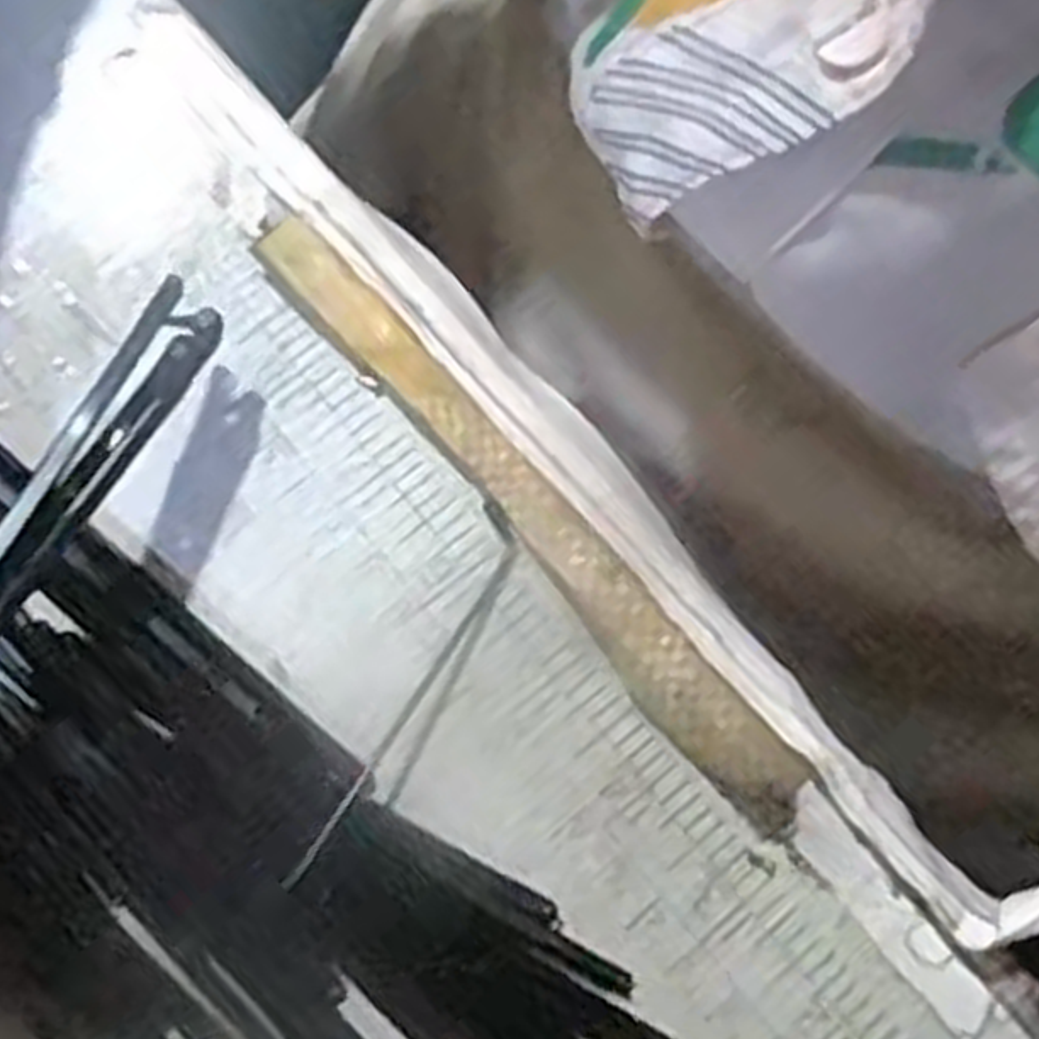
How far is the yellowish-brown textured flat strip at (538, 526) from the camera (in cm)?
25.1
